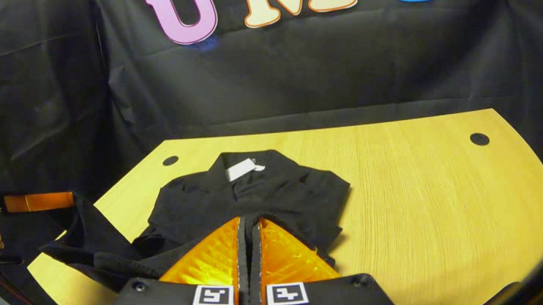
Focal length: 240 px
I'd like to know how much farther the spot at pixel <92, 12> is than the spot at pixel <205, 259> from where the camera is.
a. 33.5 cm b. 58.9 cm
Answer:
b.
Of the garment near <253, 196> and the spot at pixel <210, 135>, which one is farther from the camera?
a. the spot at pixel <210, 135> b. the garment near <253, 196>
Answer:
a.
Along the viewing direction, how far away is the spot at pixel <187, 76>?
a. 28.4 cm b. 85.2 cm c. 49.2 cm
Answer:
b.
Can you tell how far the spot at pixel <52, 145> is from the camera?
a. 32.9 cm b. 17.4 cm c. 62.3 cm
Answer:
c.
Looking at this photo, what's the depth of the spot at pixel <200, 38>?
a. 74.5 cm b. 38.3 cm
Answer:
a.
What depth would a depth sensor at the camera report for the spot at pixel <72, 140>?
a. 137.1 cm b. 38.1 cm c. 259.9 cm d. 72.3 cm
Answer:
d.
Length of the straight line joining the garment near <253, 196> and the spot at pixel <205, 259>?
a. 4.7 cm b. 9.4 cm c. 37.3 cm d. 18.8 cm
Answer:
c.
